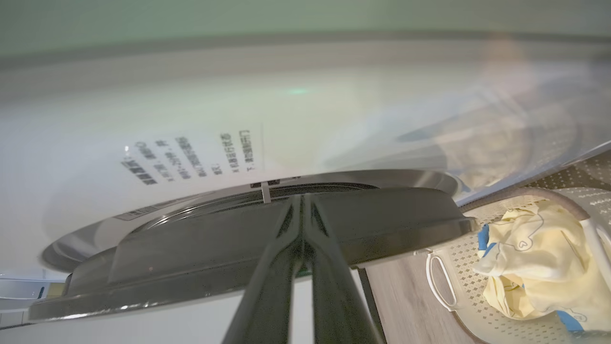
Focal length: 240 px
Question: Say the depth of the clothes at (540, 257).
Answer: 11.2 inches

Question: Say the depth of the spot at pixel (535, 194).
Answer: 10.8 inches

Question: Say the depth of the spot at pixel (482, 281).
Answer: 16.2 inches

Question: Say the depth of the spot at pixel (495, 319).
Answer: 15.2 inches

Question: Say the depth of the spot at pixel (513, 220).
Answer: 12.7 inches

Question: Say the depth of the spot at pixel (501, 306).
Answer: 14.7 inches

